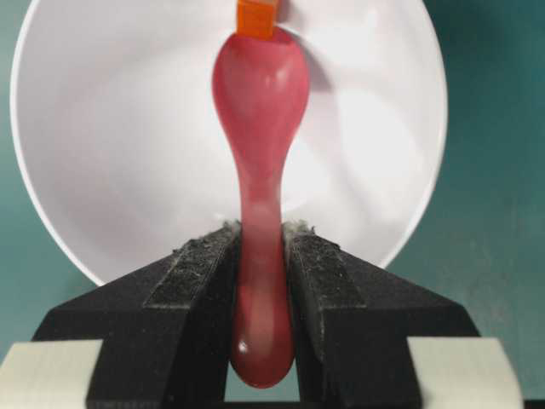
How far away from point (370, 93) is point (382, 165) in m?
0.030

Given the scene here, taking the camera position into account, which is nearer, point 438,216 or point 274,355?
point 274,355

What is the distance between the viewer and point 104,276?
20.4 centimetres

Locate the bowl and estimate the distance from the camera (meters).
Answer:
(110, 152), 0.233 meters

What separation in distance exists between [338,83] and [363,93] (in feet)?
0.045

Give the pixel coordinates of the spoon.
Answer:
[259,152]

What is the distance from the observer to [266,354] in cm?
14.3

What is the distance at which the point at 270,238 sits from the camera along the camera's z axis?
0.518 ft

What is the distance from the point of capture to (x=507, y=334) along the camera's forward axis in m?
0.256

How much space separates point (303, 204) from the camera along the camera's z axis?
23.5cm

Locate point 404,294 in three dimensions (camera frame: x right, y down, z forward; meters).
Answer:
(0.023, 0.014, 0.093)

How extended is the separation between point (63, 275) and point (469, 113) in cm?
21.5

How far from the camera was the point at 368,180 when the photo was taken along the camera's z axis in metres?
0.212

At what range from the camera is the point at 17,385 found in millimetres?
70

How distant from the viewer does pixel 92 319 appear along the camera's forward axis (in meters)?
0.083

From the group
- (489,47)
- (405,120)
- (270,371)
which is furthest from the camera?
(489,47)

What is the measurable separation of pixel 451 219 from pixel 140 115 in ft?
0.476

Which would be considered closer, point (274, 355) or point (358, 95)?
point (274, 355)

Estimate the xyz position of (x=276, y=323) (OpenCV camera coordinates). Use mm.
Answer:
(2, 29, 147)

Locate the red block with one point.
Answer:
[257, 16]
